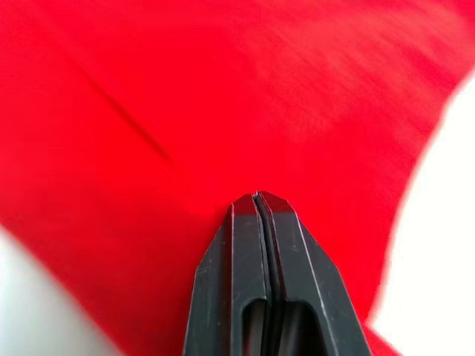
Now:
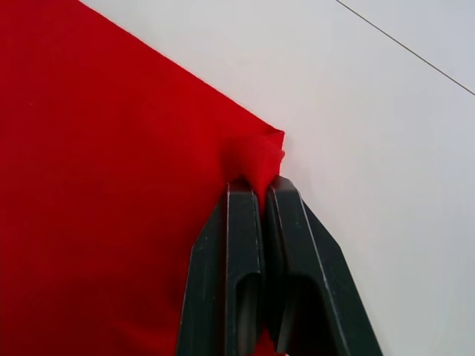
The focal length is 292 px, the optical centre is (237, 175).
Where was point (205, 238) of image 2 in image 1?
on the gripper
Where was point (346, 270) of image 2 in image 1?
on the gripper
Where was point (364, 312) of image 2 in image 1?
on the gripper
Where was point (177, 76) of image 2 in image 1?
out of view
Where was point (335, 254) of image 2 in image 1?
on the gripper
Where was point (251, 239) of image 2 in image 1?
on the gripper
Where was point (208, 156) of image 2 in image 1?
out of view
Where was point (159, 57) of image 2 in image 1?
out of view
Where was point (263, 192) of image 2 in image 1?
on the gripper
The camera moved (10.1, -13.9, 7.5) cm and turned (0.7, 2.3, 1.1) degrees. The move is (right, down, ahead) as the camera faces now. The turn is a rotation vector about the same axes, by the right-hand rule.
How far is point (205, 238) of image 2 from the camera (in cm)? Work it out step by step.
In image 1: it moves with the camera, so can't triangulate
Depth by eye ≈ 6.3 cm
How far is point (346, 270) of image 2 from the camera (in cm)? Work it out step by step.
In image 1: it moves with the camera, so can't triangulate
Depth by eye ≈ 5.8 cm
